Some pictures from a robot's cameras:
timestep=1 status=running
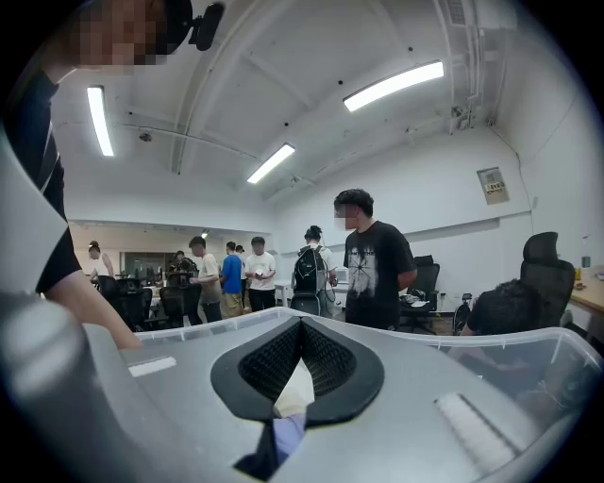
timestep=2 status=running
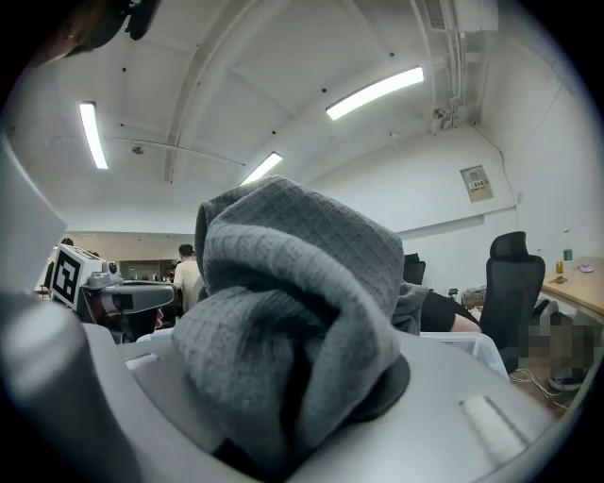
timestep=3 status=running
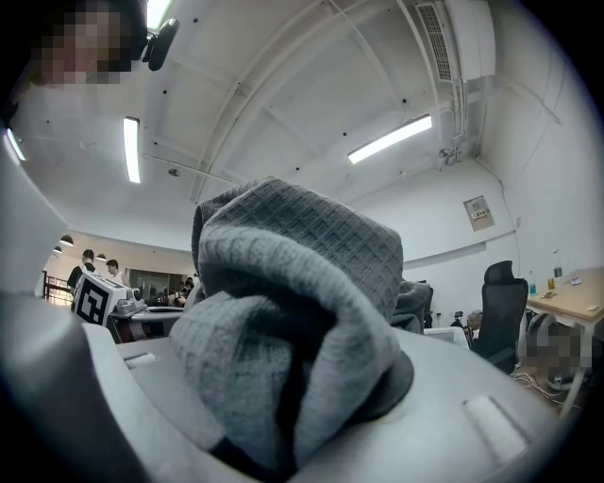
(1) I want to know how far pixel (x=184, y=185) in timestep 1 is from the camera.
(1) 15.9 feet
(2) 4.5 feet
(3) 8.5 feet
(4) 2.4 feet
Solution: 3
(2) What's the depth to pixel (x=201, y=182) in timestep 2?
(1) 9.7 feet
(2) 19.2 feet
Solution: 1
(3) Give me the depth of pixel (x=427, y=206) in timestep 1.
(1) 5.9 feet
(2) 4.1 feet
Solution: 1
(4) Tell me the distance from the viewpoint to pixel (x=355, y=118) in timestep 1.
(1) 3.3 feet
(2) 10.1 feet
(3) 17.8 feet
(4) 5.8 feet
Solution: 4
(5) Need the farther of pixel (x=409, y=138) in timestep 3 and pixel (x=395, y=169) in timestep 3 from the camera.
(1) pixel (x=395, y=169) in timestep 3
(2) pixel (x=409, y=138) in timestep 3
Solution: 1
